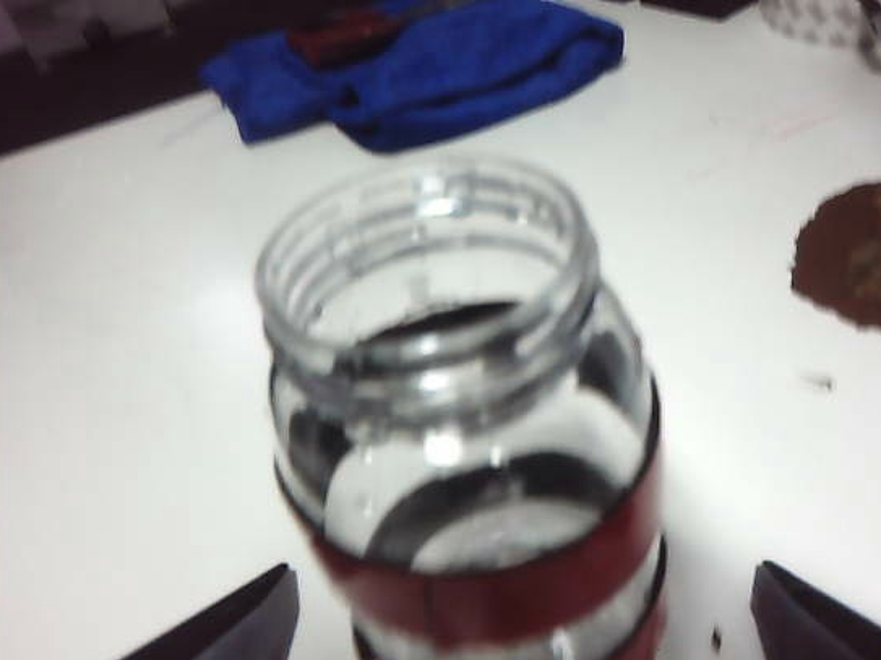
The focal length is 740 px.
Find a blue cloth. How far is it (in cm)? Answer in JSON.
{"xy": [471, 65], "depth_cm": 38.8}
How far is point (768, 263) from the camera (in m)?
0.28
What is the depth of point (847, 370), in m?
0.24
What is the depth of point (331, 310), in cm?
10.2
